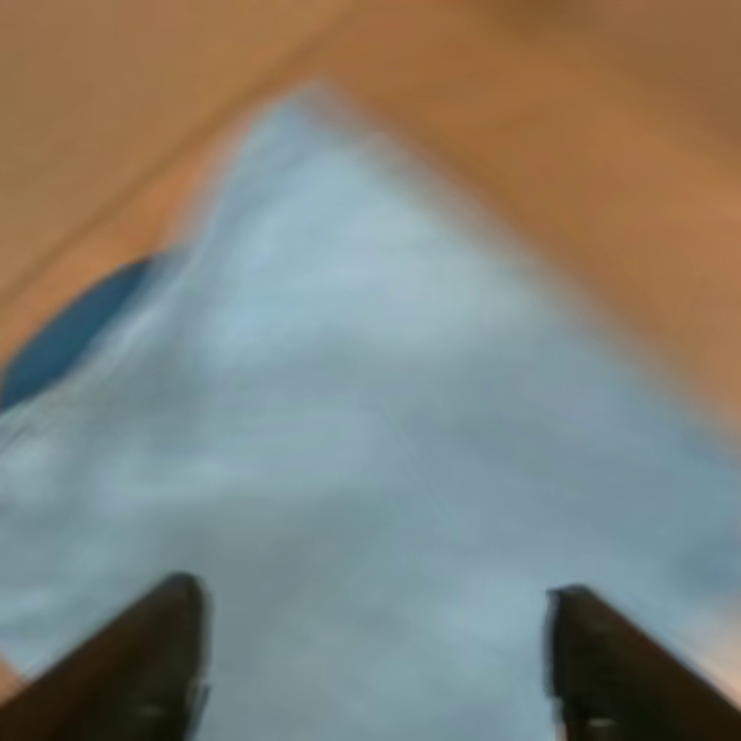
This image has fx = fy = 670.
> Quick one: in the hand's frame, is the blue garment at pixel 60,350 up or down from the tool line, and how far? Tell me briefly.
Move 6.3 centimeters down.
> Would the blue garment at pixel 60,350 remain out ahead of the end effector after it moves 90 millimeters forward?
Yes
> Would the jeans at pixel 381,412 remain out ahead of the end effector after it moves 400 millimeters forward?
No
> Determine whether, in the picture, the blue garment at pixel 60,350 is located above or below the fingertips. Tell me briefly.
In the picture, the blue garment at pixel 60,350 is above the fingertips.
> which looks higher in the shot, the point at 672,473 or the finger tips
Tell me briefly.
The point at 672,473 is higher in the shot.
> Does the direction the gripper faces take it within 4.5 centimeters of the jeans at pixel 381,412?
No
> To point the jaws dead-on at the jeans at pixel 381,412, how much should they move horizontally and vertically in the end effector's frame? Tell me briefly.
Go 0.1 centimeters to the left and 8.5 centimeters down.
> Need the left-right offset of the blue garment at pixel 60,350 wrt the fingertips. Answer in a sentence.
The off-center distance of the blue garment at pixel 60,350 from the gripper centerline is 15.9 centimeters to the left.
